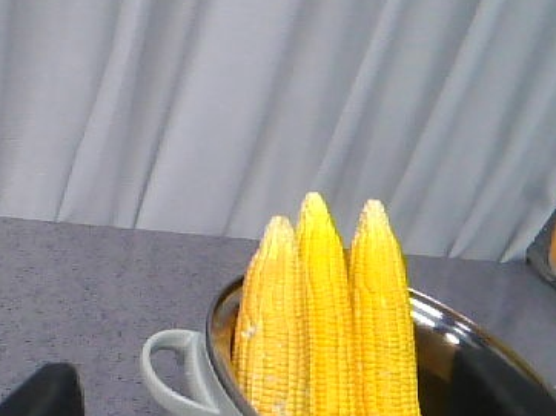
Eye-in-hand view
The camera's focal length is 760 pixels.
The range from the camera to the spot at pixel 109,80 is 726 millimeters.
The segment joining the spot at pixel 39,25 and the spot at pixel 463,29 has a length of 455 millimeters.
The spot at pixel 39,25 is at a depth of 697 millimeters.
